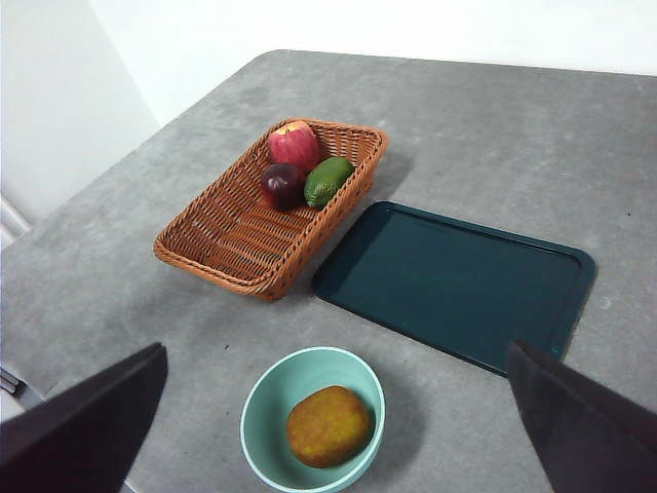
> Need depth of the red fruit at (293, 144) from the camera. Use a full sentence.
Looking through the camera, the red fruit at (293, 144) is about 62.2 centimeters away.
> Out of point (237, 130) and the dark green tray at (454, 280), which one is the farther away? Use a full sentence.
Checking point (237, 130) against the dark green tray at (454, 280), the farther from the camera turns out to be point (237, 130).
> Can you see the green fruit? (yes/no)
yes
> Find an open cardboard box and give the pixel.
No open cardboard box in view, so I can't say.
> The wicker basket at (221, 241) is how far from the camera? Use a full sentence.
The camera is separated from the wicker basket at (221, 241) by 61.5 centimeters.
